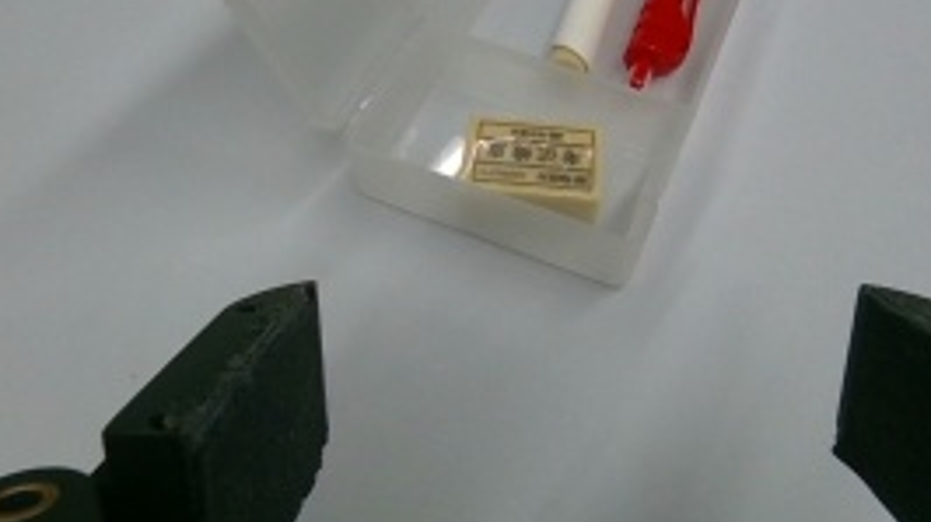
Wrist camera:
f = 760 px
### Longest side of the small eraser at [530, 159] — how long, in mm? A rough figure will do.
I'd guess 32mm.

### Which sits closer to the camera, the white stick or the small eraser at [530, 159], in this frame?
It's the small eraser.

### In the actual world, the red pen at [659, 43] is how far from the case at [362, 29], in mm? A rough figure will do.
Roughly 79mm in a straight line.

